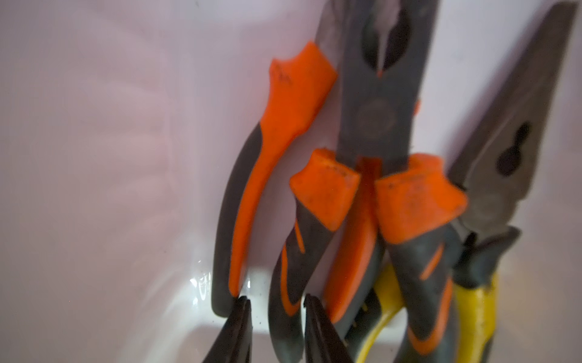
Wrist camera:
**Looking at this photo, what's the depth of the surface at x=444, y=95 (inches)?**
2.8 inches

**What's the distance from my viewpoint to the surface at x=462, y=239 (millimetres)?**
74 millimetres

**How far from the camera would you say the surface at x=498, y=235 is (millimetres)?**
73 millimetres

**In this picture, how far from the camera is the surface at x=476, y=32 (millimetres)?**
66 millimetres

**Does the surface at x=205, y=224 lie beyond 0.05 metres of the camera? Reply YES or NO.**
YES

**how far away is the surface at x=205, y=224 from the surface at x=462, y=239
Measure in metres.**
0.103 metres

